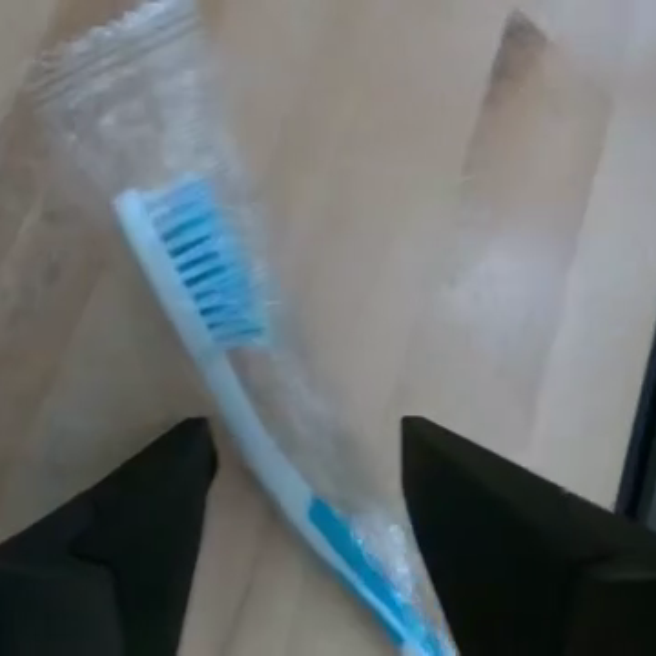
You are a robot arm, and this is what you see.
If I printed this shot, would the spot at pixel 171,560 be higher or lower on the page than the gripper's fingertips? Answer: In the shot, the spot at pixel 171,560 appears lower than the gripper's fingertips.
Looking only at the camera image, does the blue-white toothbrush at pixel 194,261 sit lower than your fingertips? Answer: No.
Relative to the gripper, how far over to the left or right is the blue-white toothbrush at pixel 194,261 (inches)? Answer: 0.7 inches to the left, approximately.
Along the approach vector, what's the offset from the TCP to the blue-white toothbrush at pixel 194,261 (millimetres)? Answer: About 7 millimetres along the axis.
